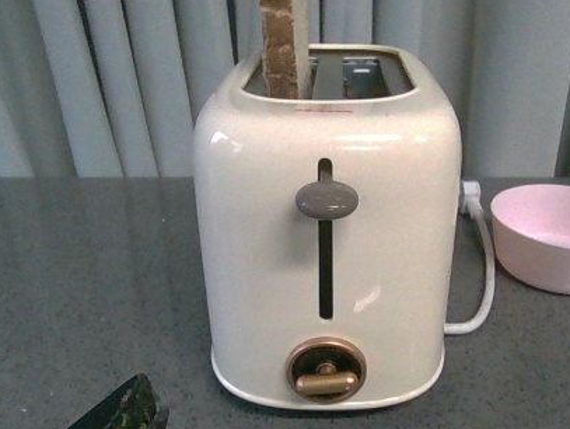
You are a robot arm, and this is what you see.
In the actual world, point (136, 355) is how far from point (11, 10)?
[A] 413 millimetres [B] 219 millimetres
A
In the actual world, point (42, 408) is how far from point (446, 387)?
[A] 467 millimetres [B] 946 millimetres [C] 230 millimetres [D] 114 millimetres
C
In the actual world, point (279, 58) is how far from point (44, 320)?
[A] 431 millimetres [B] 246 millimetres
B
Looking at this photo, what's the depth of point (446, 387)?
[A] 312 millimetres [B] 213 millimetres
A
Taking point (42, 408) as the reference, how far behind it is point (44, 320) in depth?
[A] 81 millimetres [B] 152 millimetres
A
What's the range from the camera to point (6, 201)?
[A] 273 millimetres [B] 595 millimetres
B
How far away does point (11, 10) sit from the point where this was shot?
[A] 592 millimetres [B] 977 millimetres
A
